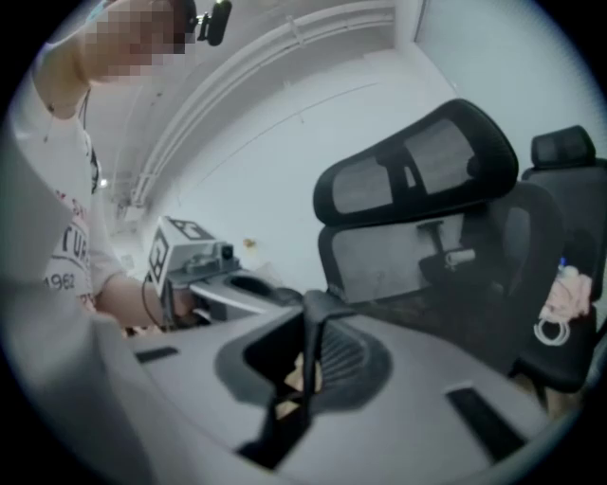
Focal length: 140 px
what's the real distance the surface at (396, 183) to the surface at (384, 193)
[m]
0.031 m
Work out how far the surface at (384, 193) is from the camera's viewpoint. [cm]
24.7 cm
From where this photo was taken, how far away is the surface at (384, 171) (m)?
0.240 m
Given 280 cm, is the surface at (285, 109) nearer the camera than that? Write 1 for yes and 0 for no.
1
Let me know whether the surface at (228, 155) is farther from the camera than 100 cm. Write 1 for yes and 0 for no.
1
